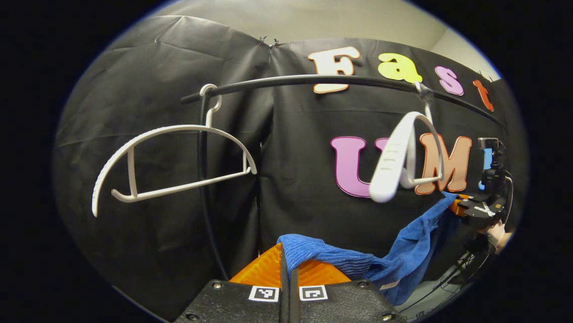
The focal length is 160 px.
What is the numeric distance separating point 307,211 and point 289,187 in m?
0.145

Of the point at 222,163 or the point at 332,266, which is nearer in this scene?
the point at 332,266

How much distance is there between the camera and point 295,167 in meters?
0.709

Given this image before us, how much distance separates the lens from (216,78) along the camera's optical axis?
50.6 centimetres

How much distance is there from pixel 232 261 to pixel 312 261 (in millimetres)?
656

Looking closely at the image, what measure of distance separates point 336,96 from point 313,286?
2.505ft

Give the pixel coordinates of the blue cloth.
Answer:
[400, 257]

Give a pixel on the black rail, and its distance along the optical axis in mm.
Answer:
(289, 80), 210 mm

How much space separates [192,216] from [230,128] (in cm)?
37.7

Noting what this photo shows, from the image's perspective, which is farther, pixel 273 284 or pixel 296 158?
pixel 296 158

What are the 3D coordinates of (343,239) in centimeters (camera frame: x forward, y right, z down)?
(57.7, 24.5, 37.6)

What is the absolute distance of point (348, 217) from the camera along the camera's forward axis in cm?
58.3

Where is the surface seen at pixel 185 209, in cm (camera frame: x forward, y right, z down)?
(39.5, -30.5, 15.9)

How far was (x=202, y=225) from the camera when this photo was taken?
17.01 inches

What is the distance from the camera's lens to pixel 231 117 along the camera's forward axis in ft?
1.890

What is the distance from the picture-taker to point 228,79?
55.8 centimetres

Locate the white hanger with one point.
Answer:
(169, 159)

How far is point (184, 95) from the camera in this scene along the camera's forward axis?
395 millimetres

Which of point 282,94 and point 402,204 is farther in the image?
point 282,94

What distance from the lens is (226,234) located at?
0.526 meters
